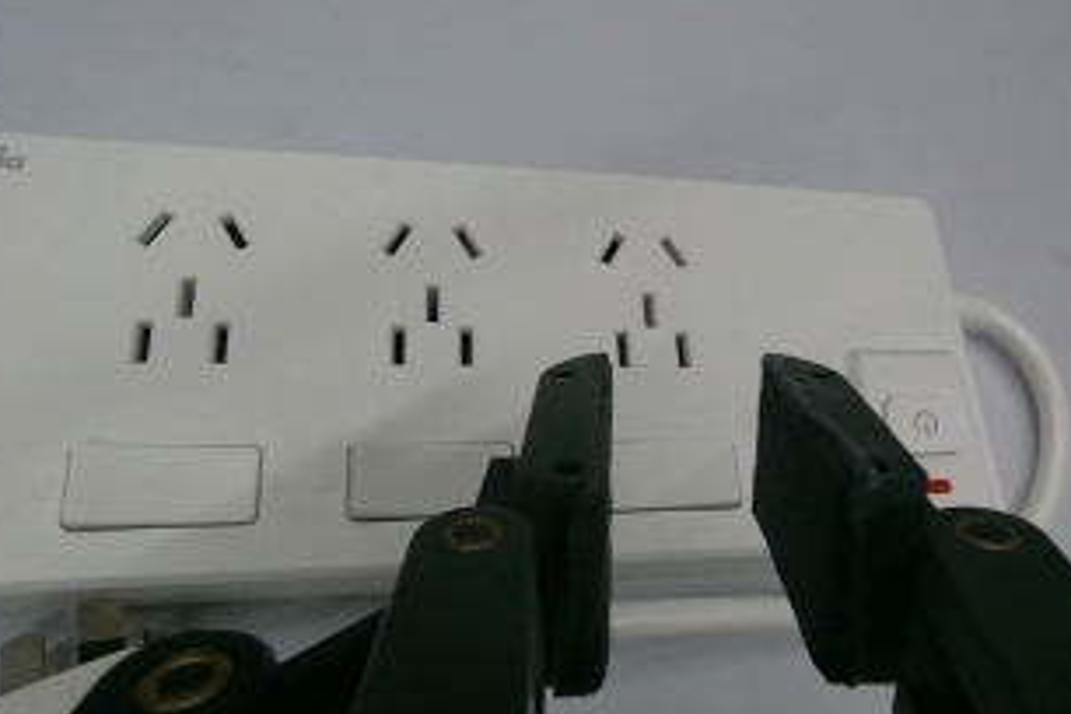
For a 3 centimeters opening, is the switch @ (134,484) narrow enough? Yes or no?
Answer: yes
